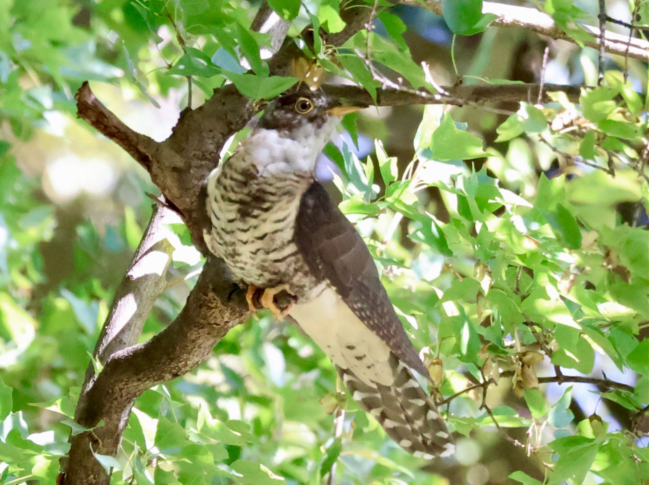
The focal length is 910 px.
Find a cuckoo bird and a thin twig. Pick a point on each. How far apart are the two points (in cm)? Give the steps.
Cuckoo bird: at (318, 266), depth: about 56.7 cm
Thin twig: at (578, 380), depth: about 51.5 cm
Difference in the image plane: about 16.1 cm
Depth difference = 56.7 - 51.5 = 5.2 cm
Distance = sqrt(difference in the image plane^2 + depth difference^2) = sqrt(16.1^2 + 5.2^2) = 16.9 cm
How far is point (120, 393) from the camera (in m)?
0.588
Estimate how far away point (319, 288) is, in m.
0.584
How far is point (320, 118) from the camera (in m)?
0.571
